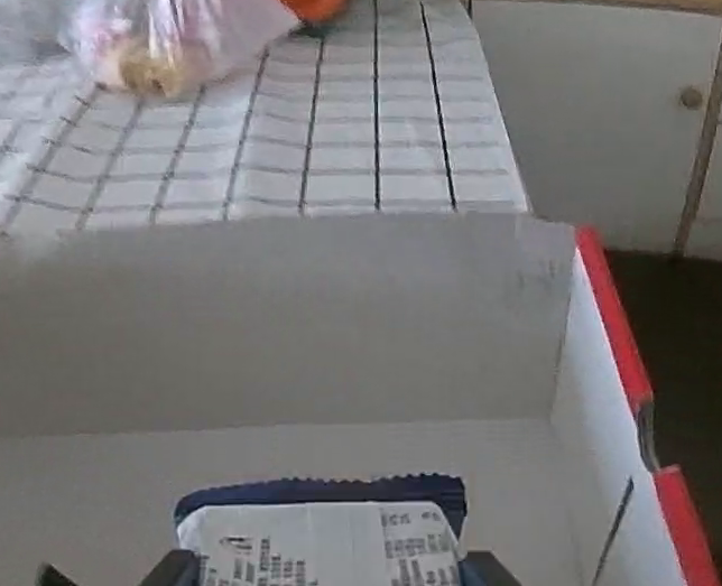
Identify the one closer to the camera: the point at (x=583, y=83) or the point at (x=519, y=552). point at (x=519, y=552)
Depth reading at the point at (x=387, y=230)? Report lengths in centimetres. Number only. 31.3
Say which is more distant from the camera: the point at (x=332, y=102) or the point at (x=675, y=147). point at (x=675, y=147)
